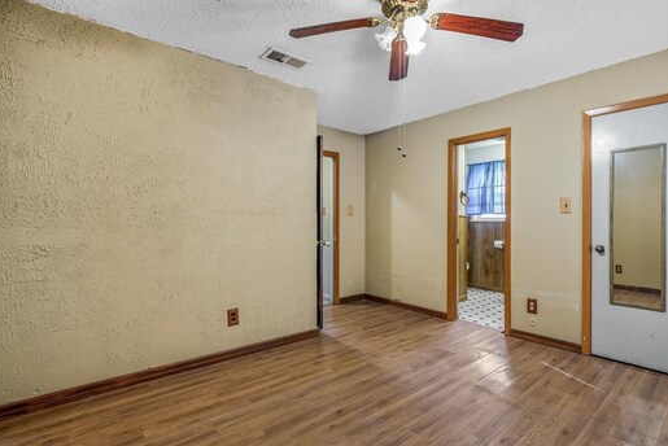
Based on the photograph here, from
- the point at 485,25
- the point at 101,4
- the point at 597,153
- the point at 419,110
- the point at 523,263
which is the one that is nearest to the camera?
the point at 485,25

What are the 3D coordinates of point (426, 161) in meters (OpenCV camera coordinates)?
(1.19, -0.78, 4.14)

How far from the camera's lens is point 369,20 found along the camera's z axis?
1757 millimetres

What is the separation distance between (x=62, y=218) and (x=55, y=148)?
0.44 m

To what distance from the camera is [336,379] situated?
2.50 meters

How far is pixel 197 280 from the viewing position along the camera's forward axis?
9.09 ft

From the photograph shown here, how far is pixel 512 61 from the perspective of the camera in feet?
8.37

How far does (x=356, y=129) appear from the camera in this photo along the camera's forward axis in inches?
186

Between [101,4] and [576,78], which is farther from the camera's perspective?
[576,78]

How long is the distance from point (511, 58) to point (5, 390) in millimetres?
4019

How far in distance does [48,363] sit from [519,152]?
4038 millimetres

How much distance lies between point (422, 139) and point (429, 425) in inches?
128

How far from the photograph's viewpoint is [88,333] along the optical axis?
2363 millimetres

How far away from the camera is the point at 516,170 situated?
3.21m

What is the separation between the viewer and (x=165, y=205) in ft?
8.63

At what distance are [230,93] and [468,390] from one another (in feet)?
9.70

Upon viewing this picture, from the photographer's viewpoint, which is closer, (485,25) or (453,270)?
(485,25)

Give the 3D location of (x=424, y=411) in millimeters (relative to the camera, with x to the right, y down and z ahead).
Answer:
(567, 1151, 2028)

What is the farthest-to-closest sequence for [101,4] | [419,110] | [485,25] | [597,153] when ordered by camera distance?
[419,110] > [597,153] > [101,4] > [485,25]

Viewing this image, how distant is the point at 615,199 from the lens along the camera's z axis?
101 inches

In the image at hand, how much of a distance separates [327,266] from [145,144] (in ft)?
9.70

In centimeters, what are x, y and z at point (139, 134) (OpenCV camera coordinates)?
(-137, -64, 252)

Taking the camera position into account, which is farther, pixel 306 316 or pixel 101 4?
pixel 306 316
